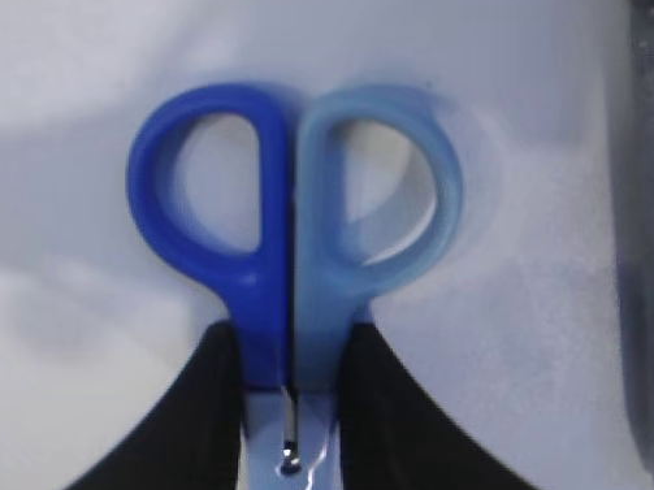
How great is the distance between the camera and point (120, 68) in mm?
96

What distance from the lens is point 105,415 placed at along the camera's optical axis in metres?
0.129

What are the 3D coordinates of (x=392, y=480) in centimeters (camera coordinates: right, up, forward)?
(0.7, -2.6, 7.4)

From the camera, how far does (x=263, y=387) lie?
0.376 ft

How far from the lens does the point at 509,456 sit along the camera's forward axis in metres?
0.133

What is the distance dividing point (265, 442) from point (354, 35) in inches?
2.94

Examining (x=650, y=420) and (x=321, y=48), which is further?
(x=650, y=420)

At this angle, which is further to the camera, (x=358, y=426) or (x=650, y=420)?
(x=650, y=420)

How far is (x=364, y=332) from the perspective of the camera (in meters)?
0.113

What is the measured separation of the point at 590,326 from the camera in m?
0.118

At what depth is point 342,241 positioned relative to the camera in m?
0.108

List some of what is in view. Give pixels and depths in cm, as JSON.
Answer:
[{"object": "blue scissors", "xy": [293, 226], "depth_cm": 10.4}]

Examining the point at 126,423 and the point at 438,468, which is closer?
the point at 438,468

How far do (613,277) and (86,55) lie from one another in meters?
0.094

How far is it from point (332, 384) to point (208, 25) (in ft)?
0.210

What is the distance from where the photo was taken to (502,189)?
10.5 cm

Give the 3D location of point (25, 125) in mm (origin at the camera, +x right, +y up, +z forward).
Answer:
(-49, 19, 100)

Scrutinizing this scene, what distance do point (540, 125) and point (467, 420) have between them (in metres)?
0.060
